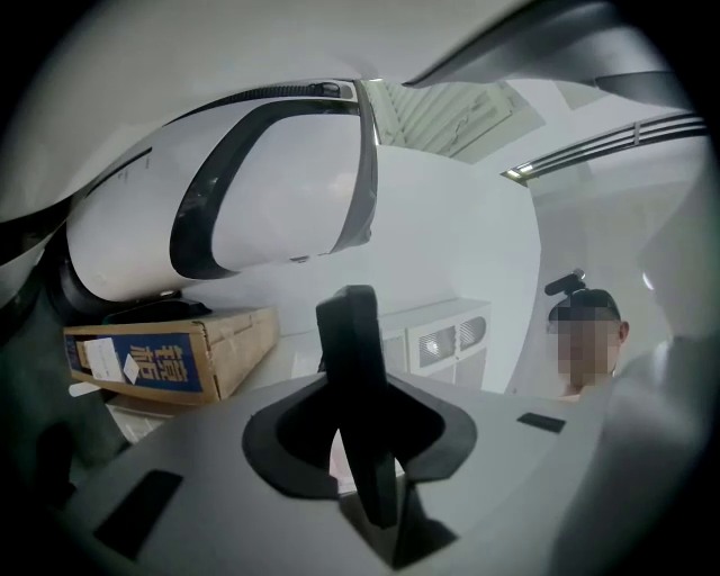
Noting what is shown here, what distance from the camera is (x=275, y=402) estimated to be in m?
0.062

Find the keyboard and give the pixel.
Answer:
[358, 371]

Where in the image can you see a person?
[585, 338]
